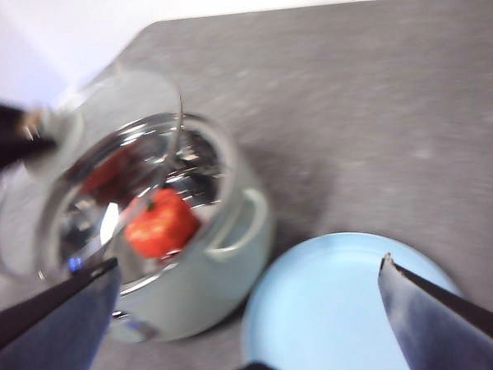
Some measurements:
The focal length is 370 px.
Which of the raised lid seen at [106, 148] or the steamer seen at [223, 266] has the larger y coordinate if y increases upward in the image?
[A] the steamer
[B] the raised lid
Answer:
B
Which way should the plate seen at [327, 316] slide to get closer to the centre of the photo, right or left?
[A] right
[B] left
Answer:
B
Moving a pointer rightward across the image, is the raised lid seen at [106, 148] reached after the steamer seen at [223, 266]?
[A] yes
[B] no
Answer:
B
Which half of the picture (left or right) would you mask so that the raised lid seen at [106, 148] disappears?
[A] left
[B] right
Answer:
A
Gust hitting the plate seen at [327, 316] on its centre-facing side: would it move left or right in the photo?
[A] left
[B] right
Answer:
B
